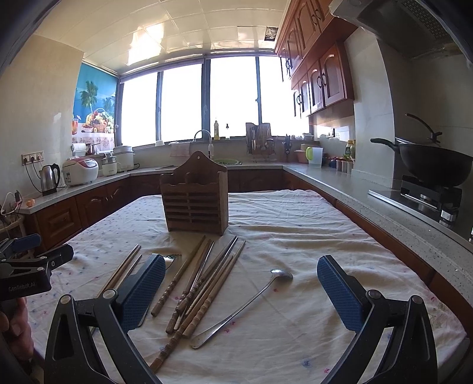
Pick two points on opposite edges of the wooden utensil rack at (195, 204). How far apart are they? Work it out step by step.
Actual size ≈ 19.1 cm
Opposite edges: (193, 152), (193, 232)
Size in pixels = 232 - 152 = 80 px
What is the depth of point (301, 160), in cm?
177.3
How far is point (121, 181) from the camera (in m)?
1.380
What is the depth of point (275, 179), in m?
1.486
